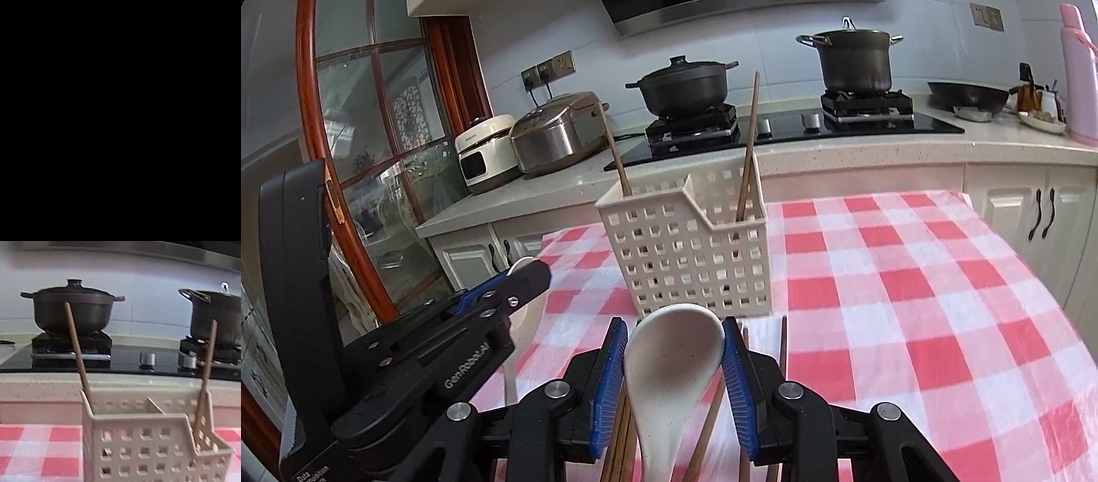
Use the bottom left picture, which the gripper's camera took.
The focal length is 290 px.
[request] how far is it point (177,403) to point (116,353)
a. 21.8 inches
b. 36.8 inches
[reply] a.
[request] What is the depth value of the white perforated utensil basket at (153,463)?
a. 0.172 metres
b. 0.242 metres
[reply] b.
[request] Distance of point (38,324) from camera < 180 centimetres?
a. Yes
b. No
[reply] a.
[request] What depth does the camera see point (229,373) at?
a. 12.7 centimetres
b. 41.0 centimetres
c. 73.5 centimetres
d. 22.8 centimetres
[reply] c.
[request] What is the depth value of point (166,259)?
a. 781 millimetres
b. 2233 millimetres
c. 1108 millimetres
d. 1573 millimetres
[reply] c.
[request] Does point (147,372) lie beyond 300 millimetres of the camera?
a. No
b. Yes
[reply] b.
